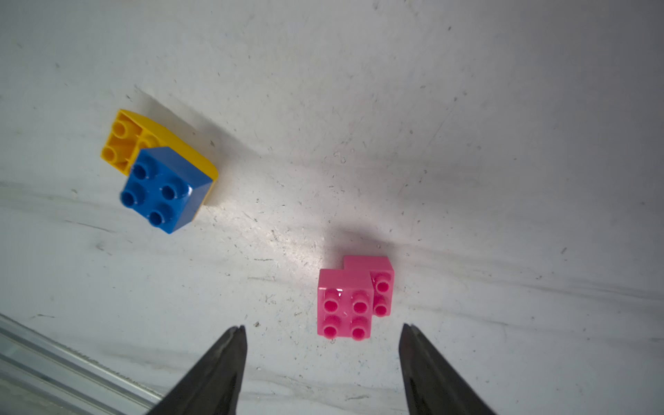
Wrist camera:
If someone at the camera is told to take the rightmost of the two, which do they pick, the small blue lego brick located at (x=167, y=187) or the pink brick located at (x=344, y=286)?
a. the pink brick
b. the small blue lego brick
a

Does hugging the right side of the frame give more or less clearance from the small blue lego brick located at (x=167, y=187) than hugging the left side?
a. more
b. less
a

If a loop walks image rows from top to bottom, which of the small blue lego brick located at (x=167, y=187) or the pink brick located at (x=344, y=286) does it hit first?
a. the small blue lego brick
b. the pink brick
a

